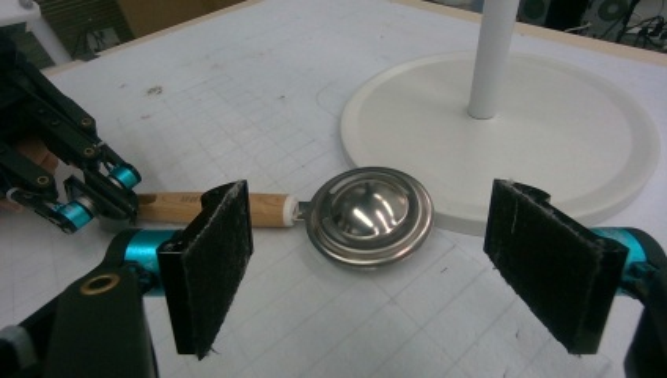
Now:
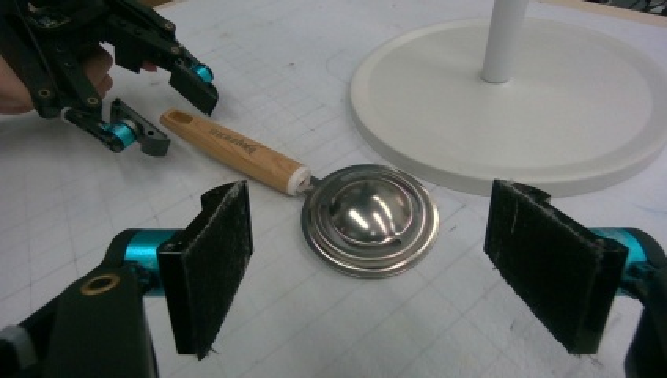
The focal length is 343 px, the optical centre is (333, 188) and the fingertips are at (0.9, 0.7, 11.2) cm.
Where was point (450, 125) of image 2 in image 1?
[439, 162]
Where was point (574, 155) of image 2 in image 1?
[561, 194]
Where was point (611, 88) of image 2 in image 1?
[593, 126]
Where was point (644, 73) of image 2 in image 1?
[624, 110]
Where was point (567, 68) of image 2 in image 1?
[551, 104]
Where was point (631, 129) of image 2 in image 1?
[614, 168]
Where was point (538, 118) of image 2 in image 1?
[524, 156]
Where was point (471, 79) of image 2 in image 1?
[458, 115]
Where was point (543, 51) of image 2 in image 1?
[527, 86]
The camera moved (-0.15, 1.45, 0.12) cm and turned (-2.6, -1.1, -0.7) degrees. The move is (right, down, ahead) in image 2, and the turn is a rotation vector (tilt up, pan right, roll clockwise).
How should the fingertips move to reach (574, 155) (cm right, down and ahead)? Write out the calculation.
In image 1: (561, 194)
Lens distortion: small
With the camera's turn undone = (561, 194) rotated by (2.6, 1.1, 0.7) degrees = (571, 181)
Disparity in y = 181 - 155 = 26 px
Pixels from centre = 181 - 188 = -7 px
Depth = (focal length × move down - pixels from centre × move ahead) / disparity = (343 × 1.45 - (-7) × 0.12) / 26 = (497.35 - (-0.84)) / 26 = 498.19 / 26 = 19.2 cm
Right of the camera = (x - centre x) × depth / focal length = (574 - 333) × 19.2 / 343 = 13.5 cm
Down from the camera = (y - centre y) × depth / focal length = (155 - 188) × 19.2 / 343 = -1.8 cm
From the fingertips = (right, down, depth) - fingertips = (13.5, -1.8, 19.2) - (0.9, 0.7, 11.2) = (12.6, -2.5, 8.0) cm
Between the fingers? no
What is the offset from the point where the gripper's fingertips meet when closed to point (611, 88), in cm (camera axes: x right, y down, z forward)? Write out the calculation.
In image 1: (593, 126)
Lens distortion: small
With the camera's turn undone = (593, 126) rotated by (2.6, 1.1, 0.7) degrees = (607, 112)
Disparity in y = 112 - 88 = 24 px
Pixels from centre = 112 - 188 = -76 px
Depth = (focal length × move down - pixels from centre × move ahead) / disparity = (343 × 1.45 - (-76) × 0.12) / 24 = (497.35 - (-9.12)) / 24 = 506.47 / 24 = 21.1 cm
Right of the camera = (x - centre x) × depth / focal length = (611 - 333) × 21.1 / 343 = 17.1 cm
Down from the camera = (y - centre y) × depth / focal length = (88 - 188) × 21.1 / 343 = -6.2 cm
From the fingertips = (right, down, depth) - fingertips = (17.1, -6.2, 21.1) - (0.9, 0.7, 11.2) = (16.2, -6.9, 9.9) cm
Between the fingers? no
